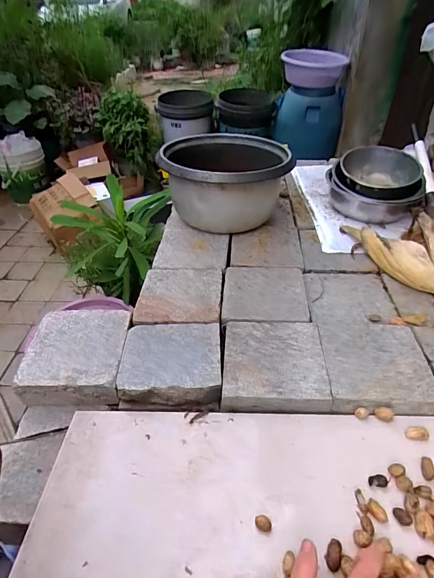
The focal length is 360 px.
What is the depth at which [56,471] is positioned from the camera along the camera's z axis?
440 millimetres

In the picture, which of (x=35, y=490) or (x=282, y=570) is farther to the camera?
(x=35, y=490)

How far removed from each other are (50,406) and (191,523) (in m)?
0.27

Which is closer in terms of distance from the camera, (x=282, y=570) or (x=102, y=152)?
(x=282, y=570)

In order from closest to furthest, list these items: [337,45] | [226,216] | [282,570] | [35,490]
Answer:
[282,570], [35,490], [226,216], [337,45]

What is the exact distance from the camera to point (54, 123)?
2.02 m

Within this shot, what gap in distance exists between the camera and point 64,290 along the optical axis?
1565 millimetres

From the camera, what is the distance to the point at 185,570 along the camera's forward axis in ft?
1.17

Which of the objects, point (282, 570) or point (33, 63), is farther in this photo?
point (33, 63)

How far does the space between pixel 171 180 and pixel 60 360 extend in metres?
0.40

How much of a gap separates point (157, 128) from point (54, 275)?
1.11 metres

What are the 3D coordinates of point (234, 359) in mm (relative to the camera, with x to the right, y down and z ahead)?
(25, 104, 530)

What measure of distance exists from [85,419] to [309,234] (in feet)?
1.88

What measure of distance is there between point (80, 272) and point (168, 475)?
837 mm

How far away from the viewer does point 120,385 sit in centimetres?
49.1

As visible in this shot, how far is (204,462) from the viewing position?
0.44 metres

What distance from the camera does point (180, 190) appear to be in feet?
2.40

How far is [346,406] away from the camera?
1.564 ft

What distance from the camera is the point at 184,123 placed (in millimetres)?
1980

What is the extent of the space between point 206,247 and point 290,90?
1686 millimetres

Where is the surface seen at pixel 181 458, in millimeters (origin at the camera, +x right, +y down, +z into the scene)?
(-44, 209, 442)

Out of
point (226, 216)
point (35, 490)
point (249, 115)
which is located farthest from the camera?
point (249, 115)

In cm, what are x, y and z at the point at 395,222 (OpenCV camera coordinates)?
(40.7, -15.2, 81.8)
